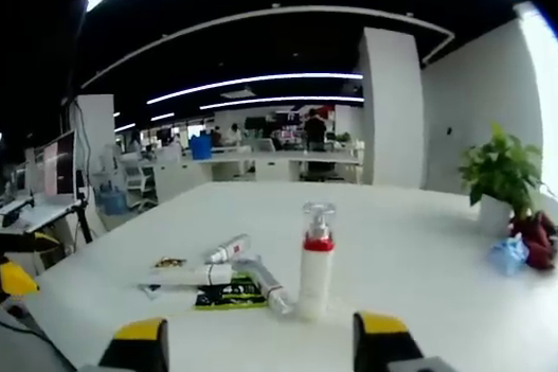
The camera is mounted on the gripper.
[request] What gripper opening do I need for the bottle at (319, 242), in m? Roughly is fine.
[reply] 0.04
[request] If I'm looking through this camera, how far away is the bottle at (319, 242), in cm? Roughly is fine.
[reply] 25
